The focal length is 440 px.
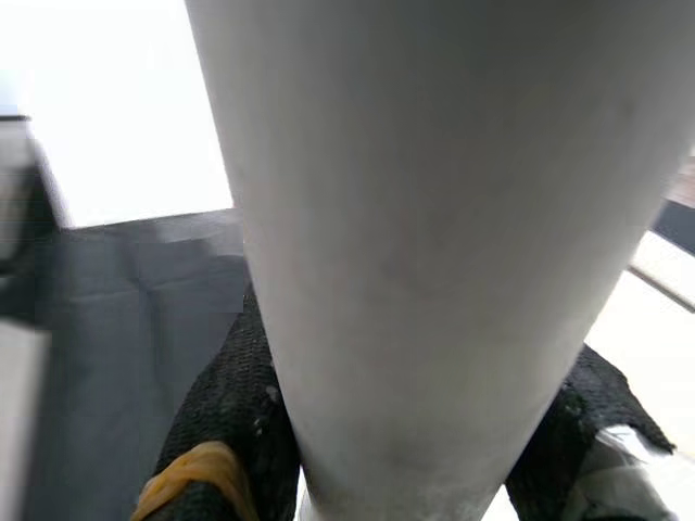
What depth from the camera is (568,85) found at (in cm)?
3.4

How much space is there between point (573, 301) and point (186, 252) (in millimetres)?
479

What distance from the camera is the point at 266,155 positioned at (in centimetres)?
4.3

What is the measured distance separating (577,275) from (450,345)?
0.016 meters

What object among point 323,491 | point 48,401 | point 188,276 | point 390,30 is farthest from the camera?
point 188,276

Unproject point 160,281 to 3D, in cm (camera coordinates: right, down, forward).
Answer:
(-18.4, 2.5, 43.2)

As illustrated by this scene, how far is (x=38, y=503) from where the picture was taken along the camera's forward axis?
10.01 inches

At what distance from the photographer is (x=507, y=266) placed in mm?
44

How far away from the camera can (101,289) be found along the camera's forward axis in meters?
0.411

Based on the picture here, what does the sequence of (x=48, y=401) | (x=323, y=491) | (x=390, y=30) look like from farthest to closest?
(x=48, y=401), (x=323, y=491), (x=390, y=30)

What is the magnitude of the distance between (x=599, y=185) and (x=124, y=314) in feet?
1.360

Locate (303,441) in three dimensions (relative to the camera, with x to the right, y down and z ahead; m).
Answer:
(-0.006, 0.025, 0.060)

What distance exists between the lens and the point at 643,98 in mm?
36

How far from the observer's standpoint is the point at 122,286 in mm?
420

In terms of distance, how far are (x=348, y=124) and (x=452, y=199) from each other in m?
0.011

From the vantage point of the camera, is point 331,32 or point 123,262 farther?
point 123,262

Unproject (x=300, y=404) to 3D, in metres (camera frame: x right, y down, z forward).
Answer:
(-0.006, 0.018, 0.055)

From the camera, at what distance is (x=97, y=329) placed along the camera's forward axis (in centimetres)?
36.8

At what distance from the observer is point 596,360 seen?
6.7 centimetres

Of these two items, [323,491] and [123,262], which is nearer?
[323,491]

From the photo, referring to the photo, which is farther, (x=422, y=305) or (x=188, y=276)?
(x=188, y=276)

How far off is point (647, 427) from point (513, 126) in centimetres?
4.7
